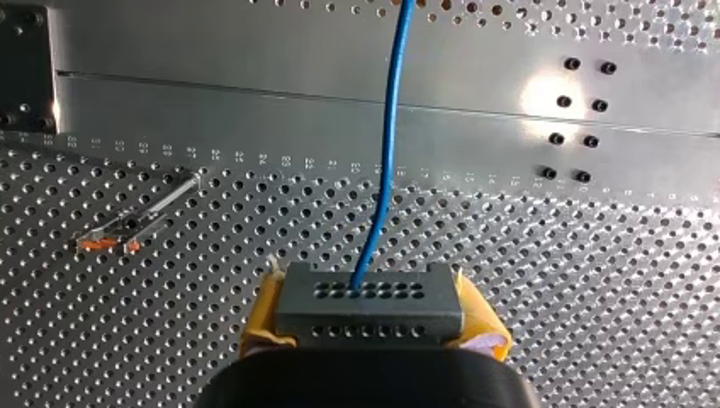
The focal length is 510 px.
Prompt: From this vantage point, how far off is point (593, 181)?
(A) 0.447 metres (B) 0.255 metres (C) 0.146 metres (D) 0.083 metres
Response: A

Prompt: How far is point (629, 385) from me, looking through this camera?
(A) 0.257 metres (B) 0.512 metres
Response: B

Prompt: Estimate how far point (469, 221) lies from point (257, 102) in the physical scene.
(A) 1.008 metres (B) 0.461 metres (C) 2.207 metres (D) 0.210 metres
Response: D

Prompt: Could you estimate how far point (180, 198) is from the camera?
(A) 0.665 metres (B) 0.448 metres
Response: B

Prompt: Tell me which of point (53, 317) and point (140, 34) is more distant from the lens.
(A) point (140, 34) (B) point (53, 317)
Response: B

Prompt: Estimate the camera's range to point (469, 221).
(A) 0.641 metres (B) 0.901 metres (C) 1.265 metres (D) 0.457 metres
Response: D

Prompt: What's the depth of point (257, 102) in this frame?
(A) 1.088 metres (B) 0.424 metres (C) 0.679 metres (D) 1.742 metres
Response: B

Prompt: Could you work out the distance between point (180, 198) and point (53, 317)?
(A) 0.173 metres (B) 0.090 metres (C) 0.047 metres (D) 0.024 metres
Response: A

